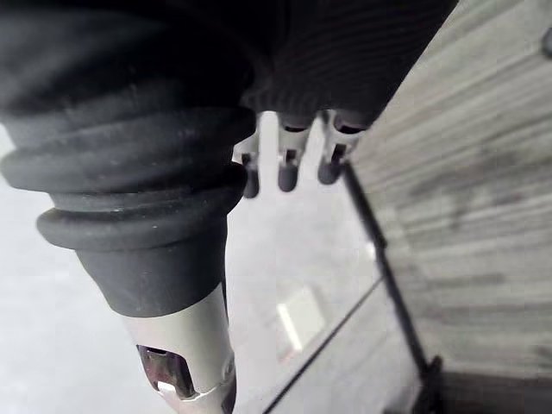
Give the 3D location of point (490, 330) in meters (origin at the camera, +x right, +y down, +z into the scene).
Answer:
(0.525, 0.268, 0.620)

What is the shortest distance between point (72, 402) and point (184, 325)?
27.9 centimetres

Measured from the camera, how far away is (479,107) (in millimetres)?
511

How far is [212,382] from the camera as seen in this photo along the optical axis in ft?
0.290

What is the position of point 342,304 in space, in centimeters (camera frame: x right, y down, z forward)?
(15.6, 18.5, 56.3)

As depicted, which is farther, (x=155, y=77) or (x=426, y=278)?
(x=426, y=278)

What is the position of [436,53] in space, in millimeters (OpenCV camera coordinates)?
(339, -335, 529)

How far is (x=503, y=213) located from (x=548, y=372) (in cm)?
38.2

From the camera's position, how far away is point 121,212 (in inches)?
2.16

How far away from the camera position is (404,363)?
0.668 m

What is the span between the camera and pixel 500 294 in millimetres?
583

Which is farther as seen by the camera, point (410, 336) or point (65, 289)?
point (410, 336)

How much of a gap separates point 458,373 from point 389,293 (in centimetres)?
27.6

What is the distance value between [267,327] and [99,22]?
433mm

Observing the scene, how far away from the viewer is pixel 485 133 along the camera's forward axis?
0.518 metres

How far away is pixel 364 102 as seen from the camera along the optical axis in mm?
99

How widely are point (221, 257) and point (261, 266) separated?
0.374m

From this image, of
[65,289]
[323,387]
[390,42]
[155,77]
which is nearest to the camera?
[155,77]

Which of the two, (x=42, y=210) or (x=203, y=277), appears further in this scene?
(x=42, y=210)

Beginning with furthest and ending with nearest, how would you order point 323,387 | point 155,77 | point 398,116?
point 398,116 > point 323,387 > point 155,77

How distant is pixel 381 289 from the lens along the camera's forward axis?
2.251 ft

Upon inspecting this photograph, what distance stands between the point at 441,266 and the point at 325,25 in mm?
736

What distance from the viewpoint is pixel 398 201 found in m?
0.669
